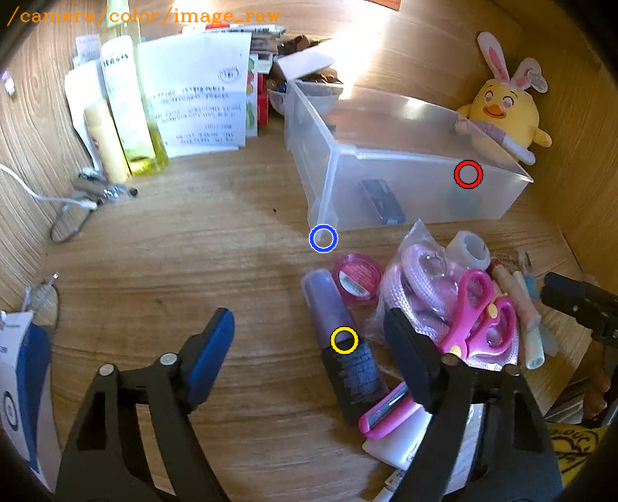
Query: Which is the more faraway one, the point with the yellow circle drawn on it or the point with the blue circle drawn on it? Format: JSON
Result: {"answer": "point with the blue circle drawn on it"}
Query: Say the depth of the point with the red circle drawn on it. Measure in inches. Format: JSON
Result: {"answer_in": 5.9}
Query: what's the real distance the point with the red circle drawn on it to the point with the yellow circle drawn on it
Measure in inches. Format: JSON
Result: {"answer_in": 6.1}
